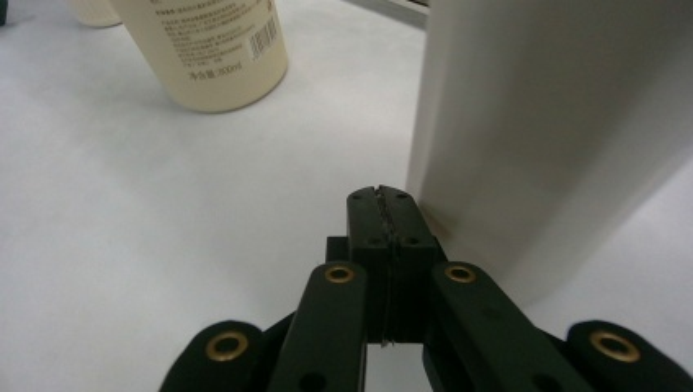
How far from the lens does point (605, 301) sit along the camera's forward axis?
13.3 cm

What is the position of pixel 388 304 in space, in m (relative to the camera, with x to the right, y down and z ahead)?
(0.010, 0.025, 0.082)

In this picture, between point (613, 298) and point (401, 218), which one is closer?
point (401, 218)

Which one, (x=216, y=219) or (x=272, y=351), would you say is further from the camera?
(x=216, y=219)

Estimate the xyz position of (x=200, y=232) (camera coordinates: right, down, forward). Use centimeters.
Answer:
(-6.7, 1.7, 16.3)

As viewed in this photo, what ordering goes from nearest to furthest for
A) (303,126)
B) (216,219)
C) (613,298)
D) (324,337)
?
(324,337) < (613,298) < (216,219) < (303,126)

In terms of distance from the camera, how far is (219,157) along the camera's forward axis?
0.19m

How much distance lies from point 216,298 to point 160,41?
12.3 cm

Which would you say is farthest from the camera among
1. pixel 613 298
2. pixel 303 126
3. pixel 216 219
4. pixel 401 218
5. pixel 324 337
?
pixel 303 126

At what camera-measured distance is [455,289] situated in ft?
0.22

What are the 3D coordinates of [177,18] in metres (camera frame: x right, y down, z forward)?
(-0.076, -0.080, 0.159)

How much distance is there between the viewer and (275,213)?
0.17 m

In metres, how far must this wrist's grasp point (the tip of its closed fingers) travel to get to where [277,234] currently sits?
0.06

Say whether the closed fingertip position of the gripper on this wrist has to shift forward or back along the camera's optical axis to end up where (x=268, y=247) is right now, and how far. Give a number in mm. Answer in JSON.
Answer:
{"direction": "forward", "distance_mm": 44}

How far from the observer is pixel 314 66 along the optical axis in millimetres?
224

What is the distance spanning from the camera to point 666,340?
124 millimetres

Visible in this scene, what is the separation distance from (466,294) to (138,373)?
0.423ft

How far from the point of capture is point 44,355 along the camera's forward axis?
0.14 metres

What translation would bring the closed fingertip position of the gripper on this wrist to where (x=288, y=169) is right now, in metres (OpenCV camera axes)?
(-0.038, -0.022, 0.068)

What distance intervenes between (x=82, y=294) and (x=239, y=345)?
0.13 meters

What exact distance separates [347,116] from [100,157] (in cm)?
13.9

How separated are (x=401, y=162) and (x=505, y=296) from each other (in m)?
0.12

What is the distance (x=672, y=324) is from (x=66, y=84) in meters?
0.35

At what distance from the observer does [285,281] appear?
147 mm

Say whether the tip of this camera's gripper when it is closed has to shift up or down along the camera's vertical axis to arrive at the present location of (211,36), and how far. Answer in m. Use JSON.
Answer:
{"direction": "up", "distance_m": 0.085}

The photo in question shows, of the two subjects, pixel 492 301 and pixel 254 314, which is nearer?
pixel 492 301

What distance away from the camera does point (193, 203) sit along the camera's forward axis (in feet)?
0.57
